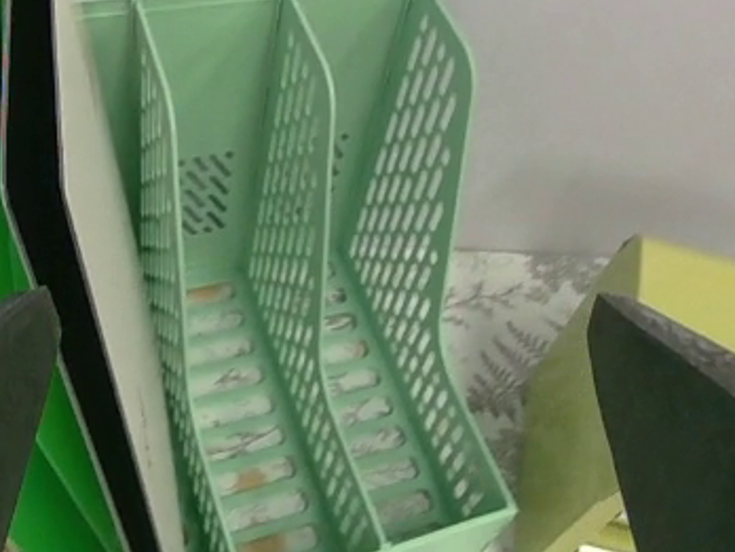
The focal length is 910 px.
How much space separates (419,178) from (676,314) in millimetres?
171

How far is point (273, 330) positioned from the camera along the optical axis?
640 mm

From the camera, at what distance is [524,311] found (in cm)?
72.3

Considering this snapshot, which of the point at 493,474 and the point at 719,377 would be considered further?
the point at 493,474

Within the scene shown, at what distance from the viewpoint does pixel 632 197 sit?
707 millimetres

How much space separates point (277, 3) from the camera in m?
0.48

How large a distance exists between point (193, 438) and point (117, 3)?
26.2cm

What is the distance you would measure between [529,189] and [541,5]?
179mm

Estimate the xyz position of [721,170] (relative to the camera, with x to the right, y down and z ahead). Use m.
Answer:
(0.265, -0.081, 0.689)

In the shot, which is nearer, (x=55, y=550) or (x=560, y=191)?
(x=55, y=550)

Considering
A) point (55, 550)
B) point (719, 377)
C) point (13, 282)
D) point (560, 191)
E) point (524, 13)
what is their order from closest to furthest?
point (719, 377) → point (13, 282) → point (55, 550) → point (524, 13) → point (560, 191)

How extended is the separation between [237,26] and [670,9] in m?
0.27

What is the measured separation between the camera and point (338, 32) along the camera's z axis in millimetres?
521

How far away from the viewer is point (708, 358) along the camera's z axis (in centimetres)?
11.3

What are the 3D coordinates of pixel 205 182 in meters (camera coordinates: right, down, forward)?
(-0.104, -0.060, 0.577)

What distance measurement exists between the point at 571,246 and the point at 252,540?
0.35 metres

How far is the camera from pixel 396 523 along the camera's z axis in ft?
1.99

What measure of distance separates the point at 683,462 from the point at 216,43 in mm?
425

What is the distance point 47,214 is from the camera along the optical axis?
0.865 ft

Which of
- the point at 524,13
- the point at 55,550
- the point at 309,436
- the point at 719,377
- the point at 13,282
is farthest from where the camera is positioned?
the point at 309,436

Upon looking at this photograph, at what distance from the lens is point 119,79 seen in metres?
0.47

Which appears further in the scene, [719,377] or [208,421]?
[208,421]

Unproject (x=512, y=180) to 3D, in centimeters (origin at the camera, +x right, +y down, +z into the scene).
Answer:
(10.7, -7.2, 67.9)
